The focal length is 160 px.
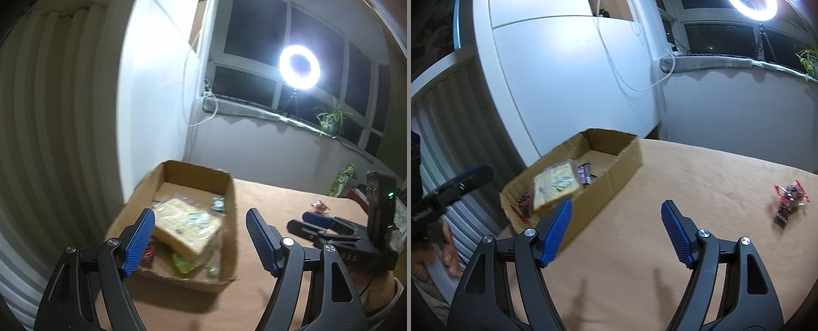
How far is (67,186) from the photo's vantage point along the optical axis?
20.5cm

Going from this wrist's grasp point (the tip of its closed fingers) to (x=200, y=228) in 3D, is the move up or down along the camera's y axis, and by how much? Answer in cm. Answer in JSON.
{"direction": "down", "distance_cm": 4.9}

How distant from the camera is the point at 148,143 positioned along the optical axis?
0.30 meters

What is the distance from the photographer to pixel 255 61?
3.959 ft

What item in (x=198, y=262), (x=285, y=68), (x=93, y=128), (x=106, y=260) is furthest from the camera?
(x=285, y=68)

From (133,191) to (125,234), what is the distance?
7.12 inches

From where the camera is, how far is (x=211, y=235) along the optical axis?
8.02 inches

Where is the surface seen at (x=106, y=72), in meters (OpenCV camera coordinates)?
(-0.105, -0.108, 0.127)

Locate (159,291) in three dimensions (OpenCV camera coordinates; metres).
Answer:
(-0.055, 0.165, 0.159)

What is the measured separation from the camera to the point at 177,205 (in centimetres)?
24.4

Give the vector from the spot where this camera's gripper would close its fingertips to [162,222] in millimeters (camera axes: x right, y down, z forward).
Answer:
(-52, 40, 77)

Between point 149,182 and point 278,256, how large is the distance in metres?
0.27

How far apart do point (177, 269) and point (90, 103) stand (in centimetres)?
25.3

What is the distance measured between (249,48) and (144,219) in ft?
5.54

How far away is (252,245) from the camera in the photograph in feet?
0.84

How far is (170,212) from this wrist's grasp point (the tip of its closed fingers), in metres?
0.11

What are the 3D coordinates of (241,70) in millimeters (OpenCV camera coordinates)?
(403, -965, 1276)

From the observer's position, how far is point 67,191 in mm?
206

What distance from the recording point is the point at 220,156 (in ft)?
2.85

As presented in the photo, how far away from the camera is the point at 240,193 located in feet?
1.30

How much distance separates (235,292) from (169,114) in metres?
0.42

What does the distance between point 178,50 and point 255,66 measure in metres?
1.30

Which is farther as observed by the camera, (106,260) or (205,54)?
(205,54)

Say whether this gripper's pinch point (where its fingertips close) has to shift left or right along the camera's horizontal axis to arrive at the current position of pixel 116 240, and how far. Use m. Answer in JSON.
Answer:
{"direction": "left", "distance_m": 0.046}

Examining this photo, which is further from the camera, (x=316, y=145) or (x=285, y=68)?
(x=316, y=145)

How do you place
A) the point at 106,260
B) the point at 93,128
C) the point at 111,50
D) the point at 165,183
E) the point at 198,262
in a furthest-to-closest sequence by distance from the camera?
the point at 165,183 → the point at 198,262 → the point at 93,128 → the point at 111,50 → the point at 106,260
